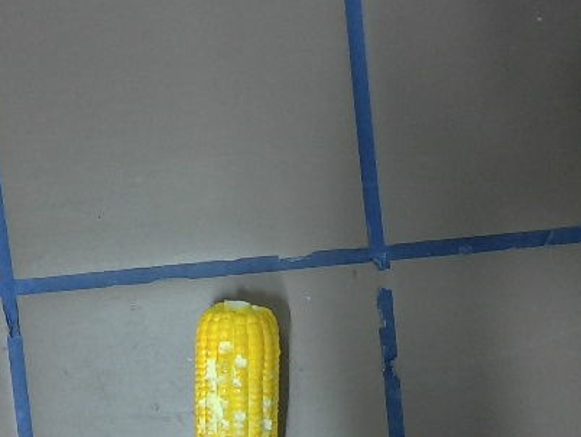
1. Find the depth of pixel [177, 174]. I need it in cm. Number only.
42.3
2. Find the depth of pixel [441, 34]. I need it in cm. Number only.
41.5
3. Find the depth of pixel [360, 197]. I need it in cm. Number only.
41.9
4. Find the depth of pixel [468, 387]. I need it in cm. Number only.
41.9
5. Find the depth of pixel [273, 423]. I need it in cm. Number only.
38.8
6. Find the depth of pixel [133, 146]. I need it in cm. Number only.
42.3
